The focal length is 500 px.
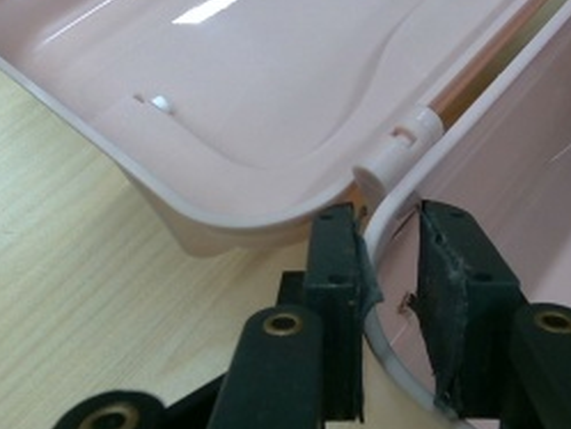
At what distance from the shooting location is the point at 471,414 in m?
0.077

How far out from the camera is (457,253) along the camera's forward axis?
0.265ft

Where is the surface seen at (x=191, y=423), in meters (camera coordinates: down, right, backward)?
(0.028, -0.012, -0.068)

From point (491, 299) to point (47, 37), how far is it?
0.203 metres

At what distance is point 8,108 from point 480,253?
0.977 ft

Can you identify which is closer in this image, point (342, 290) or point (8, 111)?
point (342, 290)

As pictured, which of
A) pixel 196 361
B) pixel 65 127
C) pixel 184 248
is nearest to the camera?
pixel 196 361

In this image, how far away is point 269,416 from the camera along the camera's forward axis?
55 mm

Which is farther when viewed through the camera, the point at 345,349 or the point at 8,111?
the point at 8,111

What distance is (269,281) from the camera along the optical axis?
0.230 m

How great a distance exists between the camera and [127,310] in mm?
233

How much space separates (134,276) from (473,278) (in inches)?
7.63

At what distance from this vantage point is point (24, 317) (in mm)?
238

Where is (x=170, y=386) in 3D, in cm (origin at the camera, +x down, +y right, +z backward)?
(7.1, -4.6, -21.3)

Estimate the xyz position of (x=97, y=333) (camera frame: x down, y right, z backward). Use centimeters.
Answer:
(5.2, -8.1, -22.9)

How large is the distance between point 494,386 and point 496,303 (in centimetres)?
1.4

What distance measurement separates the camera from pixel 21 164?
0.923 ft

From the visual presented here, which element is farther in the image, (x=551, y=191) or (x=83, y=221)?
(x=83, y=221)

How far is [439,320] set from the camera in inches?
3.37

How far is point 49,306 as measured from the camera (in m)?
0.239

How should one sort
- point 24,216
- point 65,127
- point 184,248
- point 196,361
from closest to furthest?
point 196,361, point 184,248, point 24,216, point 65,127

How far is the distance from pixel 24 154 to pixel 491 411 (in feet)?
0.907

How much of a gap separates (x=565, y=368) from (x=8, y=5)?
221 millimetres
